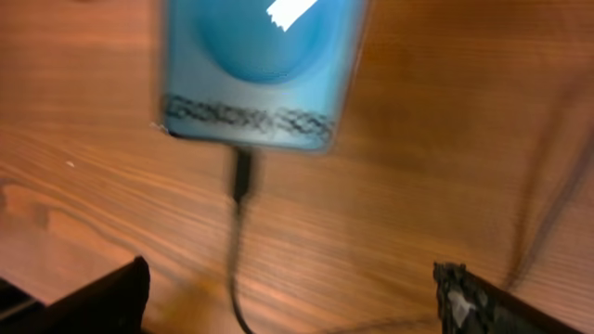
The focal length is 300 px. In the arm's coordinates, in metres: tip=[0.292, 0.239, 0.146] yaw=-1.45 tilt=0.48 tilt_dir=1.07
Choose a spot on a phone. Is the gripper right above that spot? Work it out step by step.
Phone: at (261, 55)
Spot straight below the gripper: (373, 182)
Error right in the picture ≈ -0.020 m
Error up in the picture ≈ 0.072 m
Picture right, in the arm's axes = (cos(yaw), sin(yaw)) = (cos(-1.45), sin(-1.45)) = (0.121, -0.993)
Picture up, in the arm's axes = (-sin(yaw), cos(yaw)) = (0.993, 0.121)
Move = error right × picture right + error up × picture up = -0.020 × (0.121, -0.993) + 0.072 × (0.993, 0.121) = (0.069, 0.029) m
Target = tip + move = (0.292, 0.239) + (0.069, 0.029) = (0.361, 0.268) m
Length of the move = √(0.069² + 0.029²) = 0.075 m
Lined up (within 0.02 m)? 0.075 ≥ 0.02, so no
